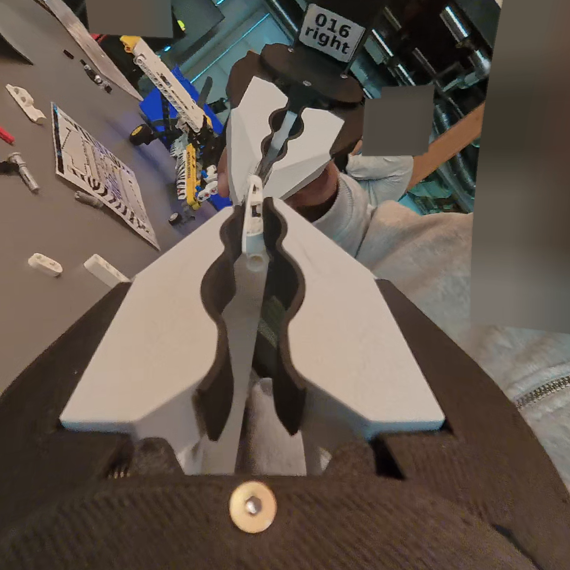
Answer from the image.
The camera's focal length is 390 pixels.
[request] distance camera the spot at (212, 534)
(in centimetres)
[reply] approx. 5.1 centimetres
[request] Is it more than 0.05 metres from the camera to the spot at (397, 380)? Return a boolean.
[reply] true
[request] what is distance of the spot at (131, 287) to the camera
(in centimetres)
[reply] approx. 9.1 centimetres
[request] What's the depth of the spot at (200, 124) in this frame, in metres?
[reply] approx. 0.457 metres
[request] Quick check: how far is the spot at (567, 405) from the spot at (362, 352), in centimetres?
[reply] approx. 18.5 centimetres
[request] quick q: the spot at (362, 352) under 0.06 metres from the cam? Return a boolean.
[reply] false
